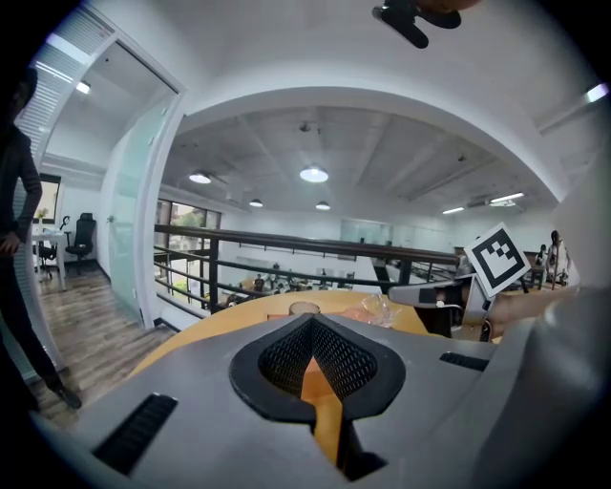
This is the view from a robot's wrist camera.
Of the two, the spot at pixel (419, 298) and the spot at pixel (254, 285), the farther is the spot at pixel (254, 285).
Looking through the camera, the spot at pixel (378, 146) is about three hundred eight centimetres away.
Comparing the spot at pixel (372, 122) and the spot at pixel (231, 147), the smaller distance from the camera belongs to the spot at pixel (372, 122).
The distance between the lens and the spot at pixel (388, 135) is two hundred sixty-three centimetres.
